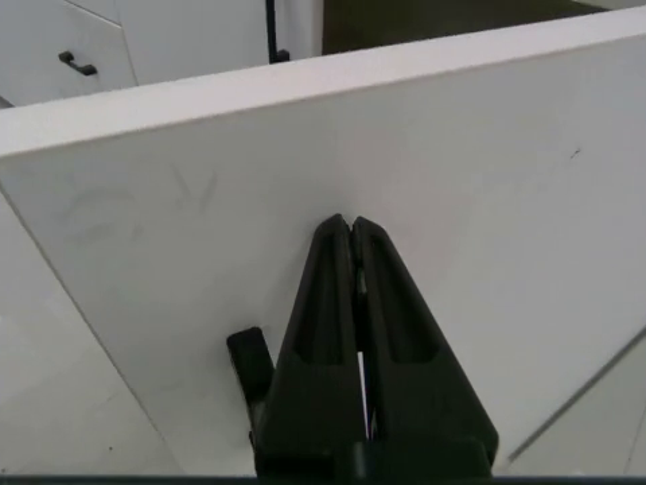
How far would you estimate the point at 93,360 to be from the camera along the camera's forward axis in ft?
2.764

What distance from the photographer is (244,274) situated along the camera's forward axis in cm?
11.8

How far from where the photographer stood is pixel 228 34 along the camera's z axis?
1.860 feet

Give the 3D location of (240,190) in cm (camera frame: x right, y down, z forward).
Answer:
(-2.0, -1.2, 10.6)

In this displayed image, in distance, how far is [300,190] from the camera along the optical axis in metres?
0.108

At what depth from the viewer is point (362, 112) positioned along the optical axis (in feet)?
0.340

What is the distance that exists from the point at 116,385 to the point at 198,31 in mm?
629

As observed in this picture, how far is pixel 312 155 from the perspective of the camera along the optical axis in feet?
0.343

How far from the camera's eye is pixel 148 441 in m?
0.744

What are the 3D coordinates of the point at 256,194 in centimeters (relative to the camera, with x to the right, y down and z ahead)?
(-1.6, -1.1, 10.7)

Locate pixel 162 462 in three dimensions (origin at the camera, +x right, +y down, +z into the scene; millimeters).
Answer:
(-264, 363, 720)

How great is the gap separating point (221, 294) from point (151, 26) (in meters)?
0.708

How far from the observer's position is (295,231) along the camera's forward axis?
0.376 ft

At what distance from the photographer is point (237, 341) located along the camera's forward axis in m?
0.131

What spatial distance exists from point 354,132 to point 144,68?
790mm
